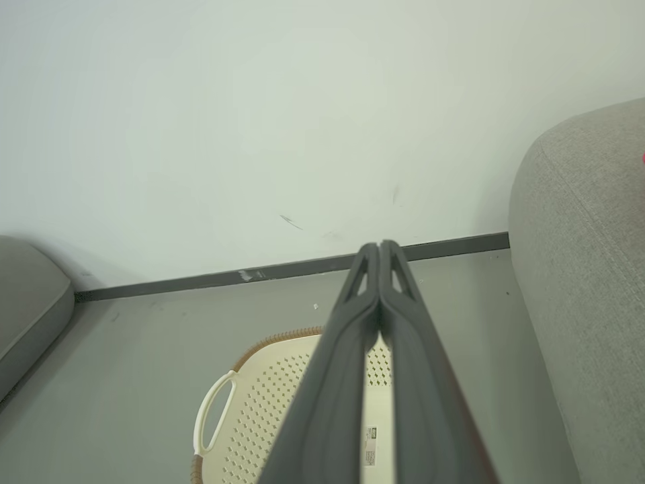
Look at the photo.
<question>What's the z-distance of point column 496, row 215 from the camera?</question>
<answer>626 mm.</answer>
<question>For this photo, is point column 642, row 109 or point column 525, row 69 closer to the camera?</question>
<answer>Point column 642, row 109.</answer>
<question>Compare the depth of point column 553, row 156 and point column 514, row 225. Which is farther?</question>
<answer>Point column 514, row 225.</answer>
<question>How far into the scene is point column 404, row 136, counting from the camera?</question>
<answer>567 mm.</answer>
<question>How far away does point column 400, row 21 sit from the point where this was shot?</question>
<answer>458 mm.</answer>
